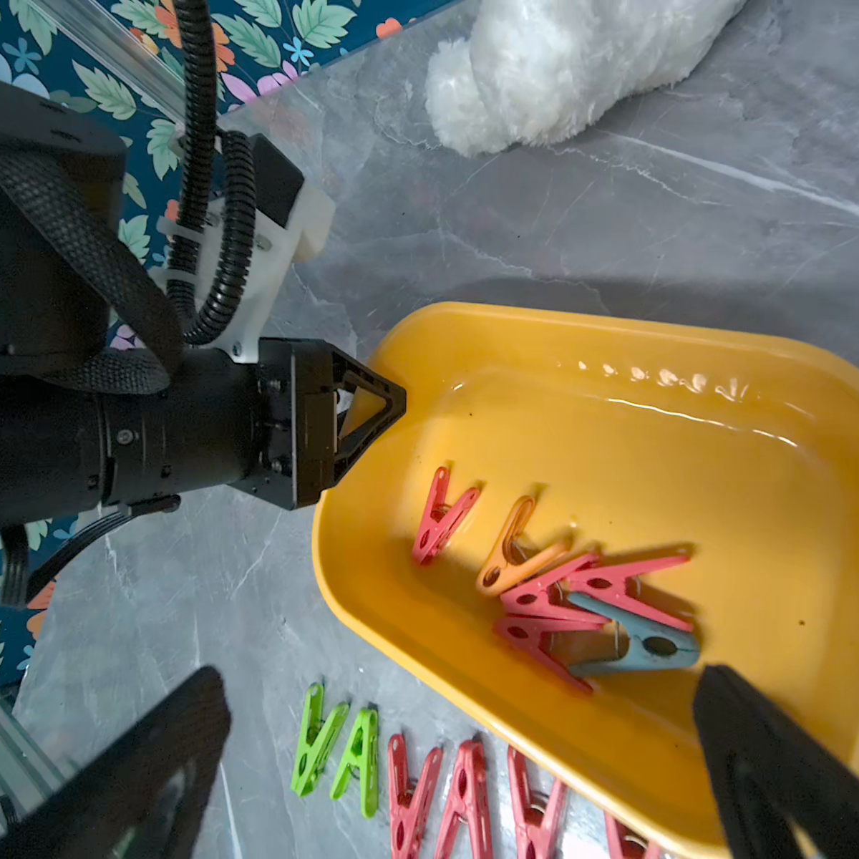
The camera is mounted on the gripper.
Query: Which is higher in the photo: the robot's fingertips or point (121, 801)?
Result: The robot's fingertips are higher in the photo.
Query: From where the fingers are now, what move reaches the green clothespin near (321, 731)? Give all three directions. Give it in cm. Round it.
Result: It's 8 cm to the left, 20 cm down and 12 cm forward.
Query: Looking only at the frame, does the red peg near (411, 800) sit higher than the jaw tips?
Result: No.
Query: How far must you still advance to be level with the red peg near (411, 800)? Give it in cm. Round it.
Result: I'd say 8 cm.
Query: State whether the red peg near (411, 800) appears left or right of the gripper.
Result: The red peg near (411, 800)? left.
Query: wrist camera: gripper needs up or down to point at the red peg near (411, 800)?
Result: Should be down.
